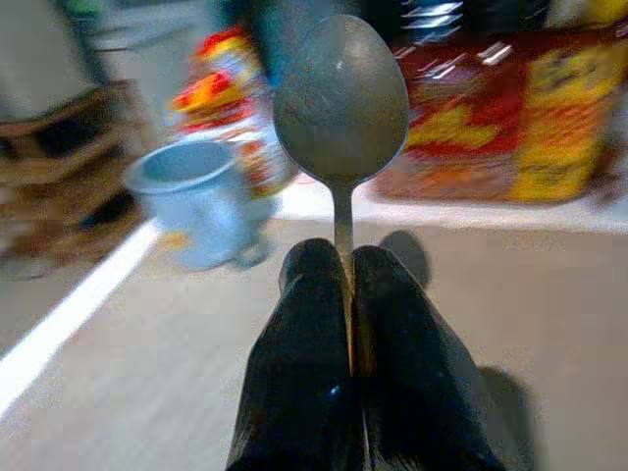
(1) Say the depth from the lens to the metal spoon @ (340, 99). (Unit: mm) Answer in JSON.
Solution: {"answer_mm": 125}
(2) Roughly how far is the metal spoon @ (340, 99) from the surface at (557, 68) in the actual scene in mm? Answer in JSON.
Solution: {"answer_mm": 206}
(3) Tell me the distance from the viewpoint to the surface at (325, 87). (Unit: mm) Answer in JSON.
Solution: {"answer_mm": 125}
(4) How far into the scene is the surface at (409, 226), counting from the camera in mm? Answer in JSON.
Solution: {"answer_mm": 323}
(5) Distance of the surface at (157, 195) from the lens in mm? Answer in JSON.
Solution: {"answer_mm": 268}
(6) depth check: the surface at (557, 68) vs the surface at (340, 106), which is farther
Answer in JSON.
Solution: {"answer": "surface at (557, 68)"}
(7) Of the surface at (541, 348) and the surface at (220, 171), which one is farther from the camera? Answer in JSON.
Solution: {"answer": "surface at (220, 171)"}
